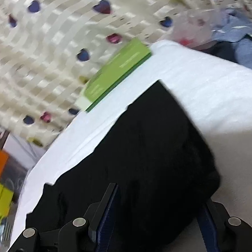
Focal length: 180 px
Of the black pants at [149, 157] and pixel [66, 64], the one in front from the camera's view is the black pants at [149, 157].
The 3D distance between the black pants at [149, 157] and pixel [39, 69] comes to 60.6 centimeters.
Of the two, pixel [125, 158] and pixel [39, 69], the farther is pixel [39, 69].
Given pixel [226, 100] and pixel [42, 154], the farther one from the lens is pixel [42, 154].
From where the picture was taken, pixel [94, 119] is about 40.9 centimeters away.
The distance between the lens and pixel [201, 113] is 16.9 centimeters.
